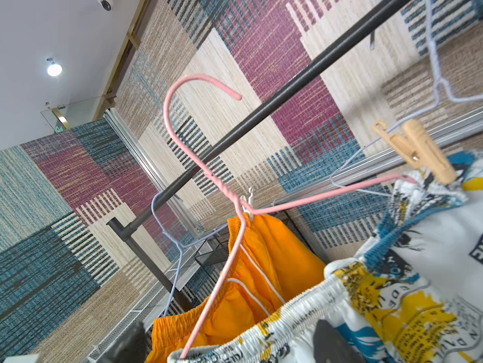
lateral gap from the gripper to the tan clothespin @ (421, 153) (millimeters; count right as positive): 157
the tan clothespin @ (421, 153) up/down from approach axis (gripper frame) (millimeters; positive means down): -37
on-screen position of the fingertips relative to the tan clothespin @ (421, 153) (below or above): below
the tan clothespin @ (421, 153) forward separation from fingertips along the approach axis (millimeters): 128
